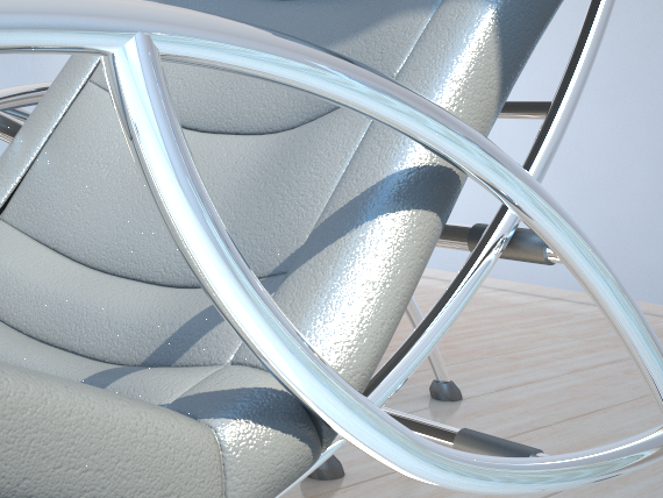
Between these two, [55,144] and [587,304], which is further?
[587,304]

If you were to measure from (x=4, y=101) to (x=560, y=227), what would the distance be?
98 centimetres

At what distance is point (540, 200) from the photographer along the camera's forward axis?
0.85m

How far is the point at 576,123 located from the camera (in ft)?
12.7

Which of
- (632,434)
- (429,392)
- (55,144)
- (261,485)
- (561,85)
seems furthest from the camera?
(429,392)

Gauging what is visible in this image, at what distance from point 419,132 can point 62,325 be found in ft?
1.53

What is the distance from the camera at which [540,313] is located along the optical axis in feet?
11.9

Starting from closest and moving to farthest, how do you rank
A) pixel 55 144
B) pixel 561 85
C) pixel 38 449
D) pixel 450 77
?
pixel 38 449
pixel 450 77
pixel 561 85
pixel 55 144

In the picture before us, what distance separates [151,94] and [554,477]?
1.75ft

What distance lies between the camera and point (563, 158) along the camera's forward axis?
3.92 meters

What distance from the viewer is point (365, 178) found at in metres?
0.84

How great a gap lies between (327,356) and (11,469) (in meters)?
0.26

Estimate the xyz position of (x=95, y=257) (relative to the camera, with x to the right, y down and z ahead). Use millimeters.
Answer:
(-251, 9, 1104)

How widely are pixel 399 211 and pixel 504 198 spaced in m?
0.09

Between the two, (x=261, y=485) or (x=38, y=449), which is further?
(x=261, y=485)

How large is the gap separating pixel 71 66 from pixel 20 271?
12.3 inches

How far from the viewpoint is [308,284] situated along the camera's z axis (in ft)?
2.63

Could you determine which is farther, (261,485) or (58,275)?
(58,275)

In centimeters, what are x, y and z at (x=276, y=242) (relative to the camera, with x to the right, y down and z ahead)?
(-5, -1, 89)

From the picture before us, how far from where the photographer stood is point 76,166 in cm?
119

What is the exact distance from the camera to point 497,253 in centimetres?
93

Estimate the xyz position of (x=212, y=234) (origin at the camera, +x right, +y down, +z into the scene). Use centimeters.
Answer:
(-7, -1, 62)

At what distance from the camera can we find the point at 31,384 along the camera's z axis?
1.97ft
